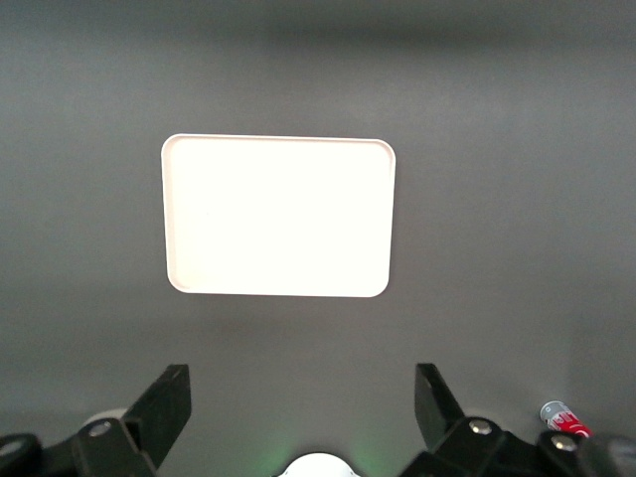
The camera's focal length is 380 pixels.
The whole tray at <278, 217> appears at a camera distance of 62.6 cm.
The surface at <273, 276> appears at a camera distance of 64.7 cm.
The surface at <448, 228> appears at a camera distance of 63.9 cm.
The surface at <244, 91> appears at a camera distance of 58.5 cm.
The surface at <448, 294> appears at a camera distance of 66.4 cm.
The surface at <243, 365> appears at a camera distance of 67.9 cm.
